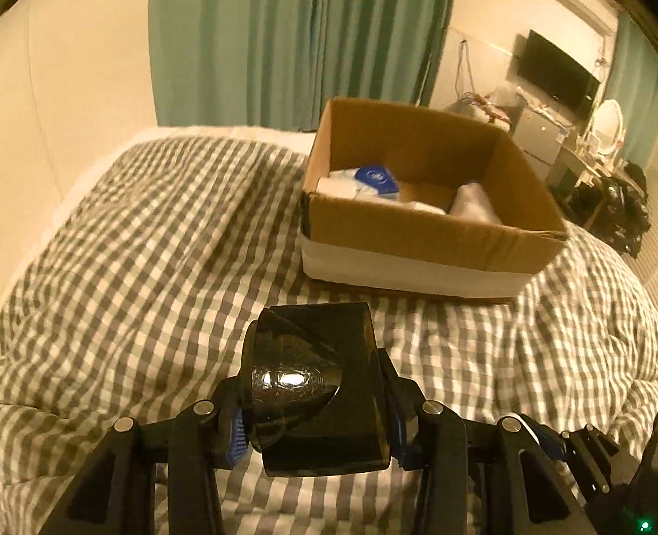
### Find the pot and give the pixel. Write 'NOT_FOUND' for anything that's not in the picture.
NOT_FOUND

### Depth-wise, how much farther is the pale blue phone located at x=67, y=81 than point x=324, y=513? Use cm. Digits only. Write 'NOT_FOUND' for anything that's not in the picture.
NOT_FOUND

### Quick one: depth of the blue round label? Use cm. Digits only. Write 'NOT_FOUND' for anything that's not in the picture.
30.9

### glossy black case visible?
Yep

